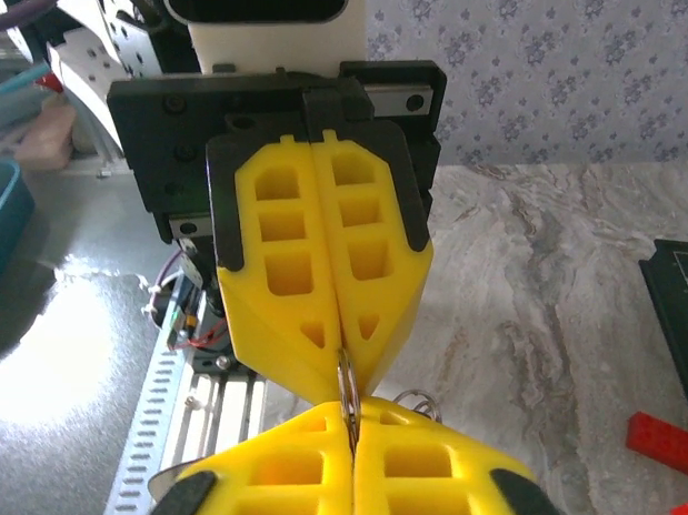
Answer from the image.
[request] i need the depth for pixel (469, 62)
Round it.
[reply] 25 inches
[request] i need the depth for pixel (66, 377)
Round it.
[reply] 18 inches
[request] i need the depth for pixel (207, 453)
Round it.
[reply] 16 inches
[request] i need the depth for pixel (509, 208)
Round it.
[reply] 25 inches
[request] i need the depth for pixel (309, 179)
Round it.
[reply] 4 inches
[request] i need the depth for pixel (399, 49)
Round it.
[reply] 24 inches
